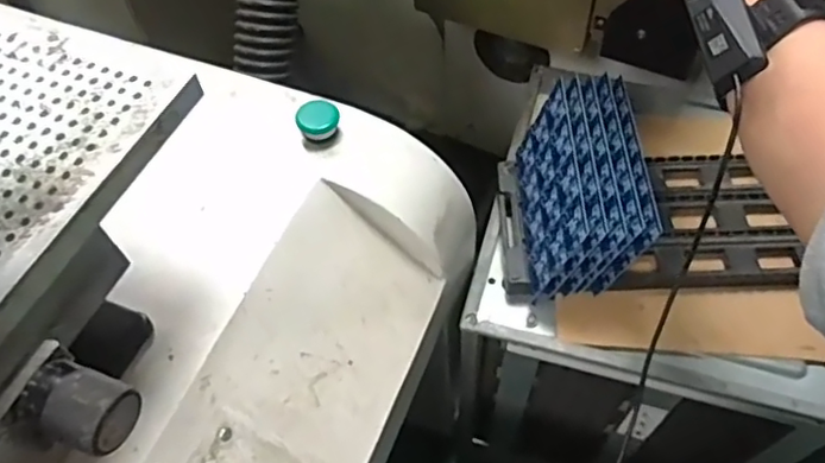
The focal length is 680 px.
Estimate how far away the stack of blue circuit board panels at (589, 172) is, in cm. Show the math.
Edge pixels: (567, 75), (600, 292)
Physical size ~ 22.8 cm
Size in pixels = sqrt((600 - 567)**2 + (292 - 75)**2) = 219 px
Distance = focal length * physical size / size in pixels = 680 * 22.8 / 219 = 70.8 cm
